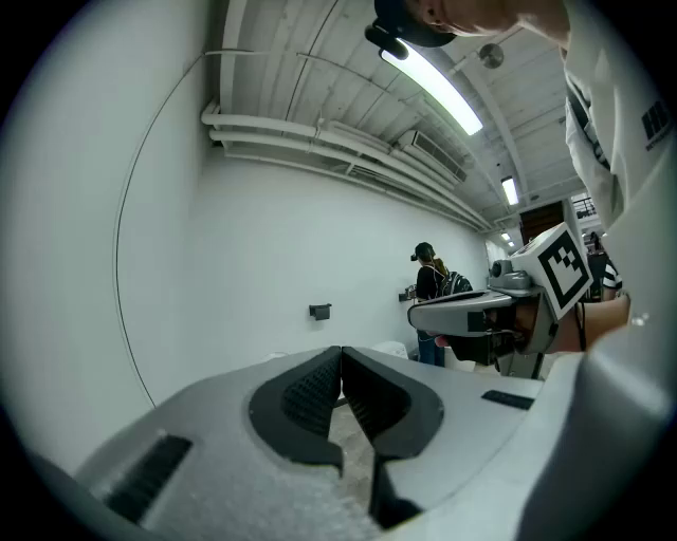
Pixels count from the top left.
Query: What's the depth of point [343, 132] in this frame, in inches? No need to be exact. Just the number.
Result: 52
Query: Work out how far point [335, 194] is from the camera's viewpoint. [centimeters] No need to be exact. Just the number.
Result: 173
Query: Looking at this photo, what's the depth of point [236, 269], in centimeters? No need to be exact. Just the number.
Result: 118
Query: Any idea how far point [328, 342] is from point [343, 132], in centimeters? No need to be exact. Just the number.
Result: 206
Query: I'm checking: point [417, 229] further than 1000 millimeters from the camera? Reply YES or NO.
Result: YES
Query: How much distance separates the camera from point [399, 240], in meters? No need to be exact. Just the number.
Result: 2.06
